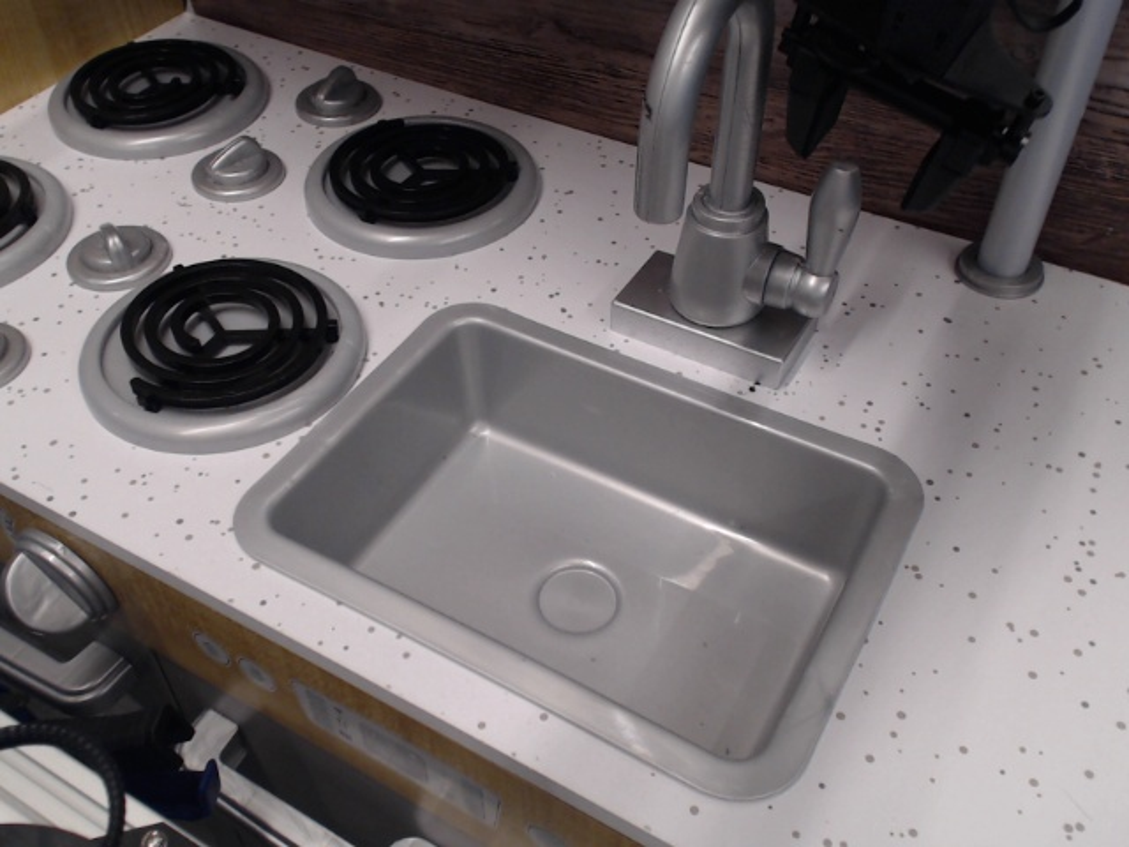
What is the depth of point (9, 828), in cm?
26.6
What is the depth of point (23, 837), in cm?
26.5
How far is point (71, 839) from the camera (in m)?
0.26
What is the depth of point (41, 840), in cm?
26.4
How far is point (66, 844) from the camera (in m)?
0.26
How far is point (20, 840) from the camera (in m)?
0.26
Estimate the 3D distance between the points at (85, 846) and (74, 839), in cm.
0.4
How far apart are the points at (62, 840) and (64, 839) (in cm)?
0.1
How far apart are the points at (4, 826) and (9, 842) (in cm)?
0.5
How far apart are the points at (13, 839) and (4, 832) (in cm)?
0.3
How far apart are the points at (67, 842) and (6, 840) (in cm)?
1.5
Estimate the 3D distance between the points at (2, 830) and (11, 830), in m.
0.002
